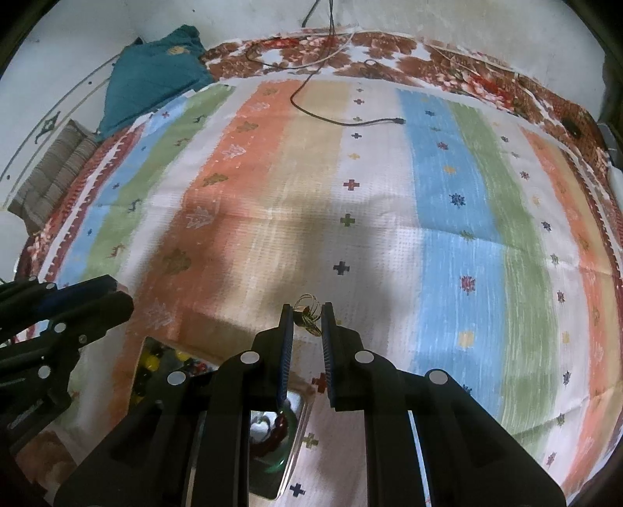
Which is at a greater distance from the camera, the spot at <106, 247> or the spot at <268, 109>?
the spot at <268, 109>

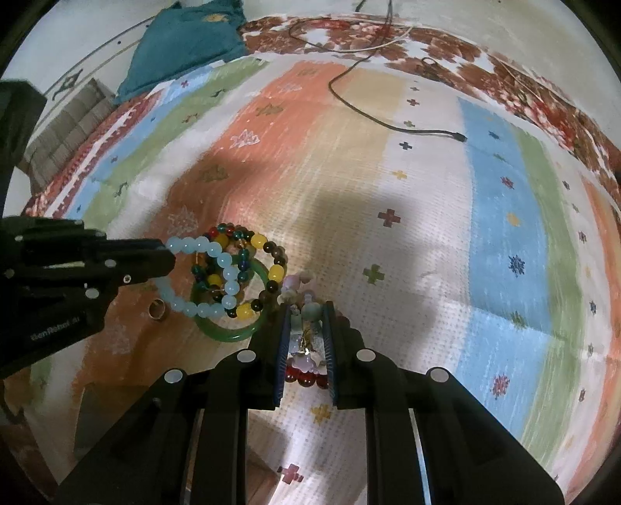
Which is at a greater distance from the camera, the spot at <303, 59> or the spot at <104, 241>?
the spot at <303, 59>

